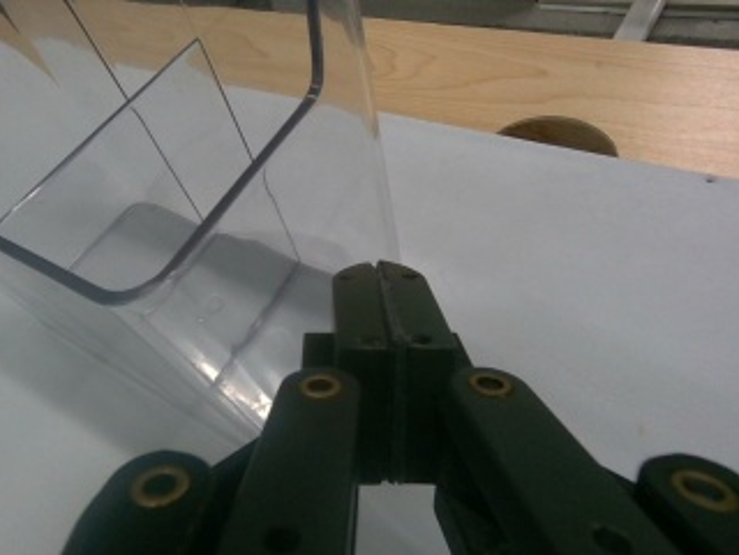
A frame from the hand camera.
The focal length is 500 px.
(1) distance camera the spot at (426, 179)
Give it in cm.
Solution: 18.2 centimetres, roughly.
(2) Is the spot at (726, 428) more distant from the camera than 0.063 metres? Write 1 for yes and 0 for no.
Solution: 1
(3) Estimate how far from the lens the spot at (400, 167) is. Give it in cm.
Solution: About 18.8 centimetres.
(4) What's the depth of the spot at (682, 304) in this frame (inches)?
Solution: 5.6 inches or so.
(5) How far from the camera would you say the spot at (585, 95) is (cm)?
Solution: The camera is 22.3 centimetres from the spot at (585, 95).
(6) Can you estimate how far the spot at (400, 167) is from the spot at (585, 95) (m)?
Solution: The distance is about 0.096 metres.
